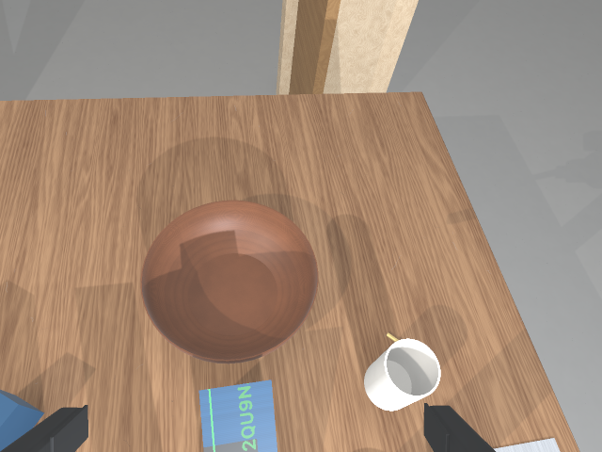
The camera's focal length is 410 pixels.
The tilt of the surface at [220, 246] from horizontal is 30 deg.
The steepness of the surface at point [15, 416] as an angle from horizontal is 89 deg.
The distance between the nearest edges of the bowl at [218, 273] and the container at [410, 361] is 8 cm.
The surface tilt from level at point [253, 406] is 29 deg.
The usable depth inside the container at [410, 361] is 7 cm.
